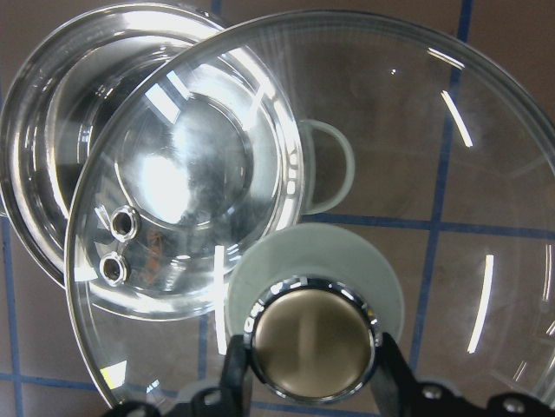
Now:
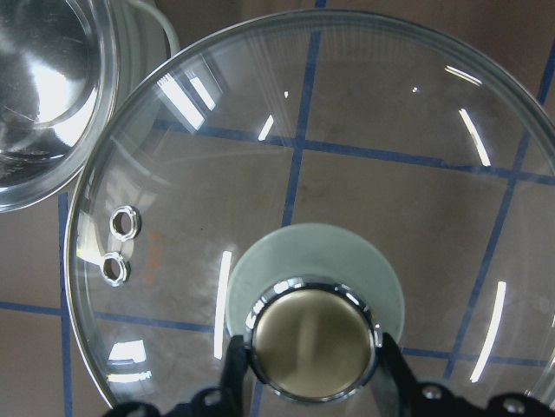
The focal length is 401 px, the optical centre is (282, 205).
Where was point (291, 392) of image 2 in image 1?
moved
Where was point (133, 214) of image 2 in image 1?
hidden
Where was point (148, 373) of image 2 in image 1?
out of view
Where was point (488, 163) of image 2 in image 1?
out of view
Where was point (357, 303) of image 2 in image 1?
moved
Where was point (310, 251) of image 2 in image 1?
moved
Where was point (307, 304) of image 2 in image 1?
moved
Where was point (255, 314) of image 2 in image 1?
moved
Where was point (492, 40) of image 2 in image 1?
out of view
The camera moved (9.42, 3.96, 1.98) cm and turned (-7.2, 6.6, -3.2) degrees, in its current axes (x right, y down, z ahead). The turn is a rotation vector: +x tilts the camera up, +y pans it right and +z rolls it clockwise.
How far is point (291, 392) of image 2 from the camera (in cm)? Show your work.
Same point in image 1: it moved, so can't triangulate
Depth by eye ≈ 13.3 cm
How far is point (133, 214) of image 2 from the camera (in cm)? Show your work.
Same point in image 1: hidden, so can't triangulate
Depth by eye ≈ 21.6 cm
